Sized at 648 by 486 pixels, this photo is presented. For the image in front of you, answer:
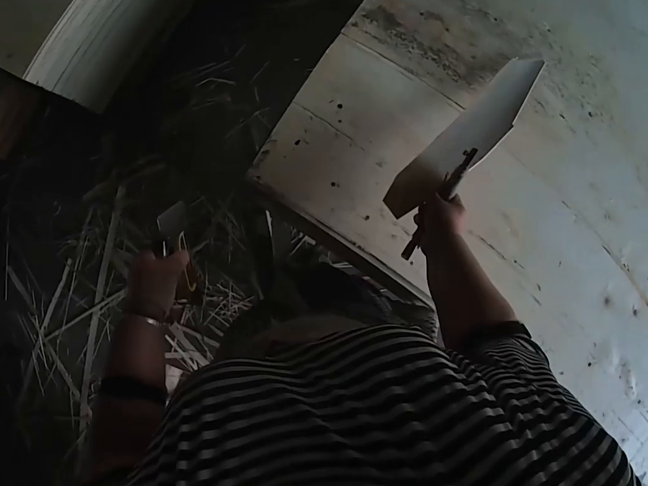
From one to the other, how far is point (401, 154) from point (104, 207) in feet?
3.664

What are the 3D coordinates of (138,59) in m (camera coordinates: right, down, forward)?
(-0.620, -0.679, 1.130)

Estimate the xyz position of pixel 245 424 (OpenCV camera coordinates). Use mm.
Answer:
(-50, 117, 224)

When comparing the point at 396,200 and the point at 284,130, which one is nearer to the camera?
the point at 396,200

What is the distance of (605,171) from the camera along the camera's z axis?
62.6 cm

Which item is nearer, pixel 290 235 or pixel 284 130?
pixel 284 130

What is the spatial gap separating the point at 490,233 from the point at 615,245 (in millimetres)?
320

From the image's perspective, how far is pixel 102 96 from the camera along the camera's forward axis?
1090 millimetres

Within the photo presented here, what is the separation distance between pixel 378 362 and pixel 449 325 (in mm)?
228

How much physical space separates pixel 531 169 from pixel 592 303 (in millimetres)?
308

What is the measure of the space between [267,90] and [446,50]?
0.790 metres

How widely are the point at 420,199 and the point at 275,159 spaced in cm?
26.2

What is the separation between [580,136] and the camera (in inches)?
24.53

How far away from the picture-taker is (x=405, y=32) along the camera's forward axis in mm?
631

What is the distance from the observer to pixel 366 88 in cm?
64.7

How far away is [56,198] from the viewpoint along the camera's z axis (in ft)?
4.120

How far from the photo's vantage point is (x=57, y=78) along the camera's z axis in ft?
2.684

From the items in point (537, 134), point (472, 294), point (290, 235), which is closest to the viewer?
point (472, 294)

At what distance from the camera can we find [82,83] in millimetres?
932

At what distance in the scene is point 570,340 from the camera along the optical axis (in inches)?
26.51

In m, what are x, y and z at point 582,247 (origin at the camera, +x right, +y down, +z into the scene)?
(0.532, -0.012, 0.653)

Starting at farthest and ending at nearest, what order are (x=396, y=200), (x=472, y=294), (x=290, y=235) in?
(x=290, y=235) → (x=396, y=200) → (x=472, y=294)

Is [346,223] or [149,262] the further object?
[346,223]
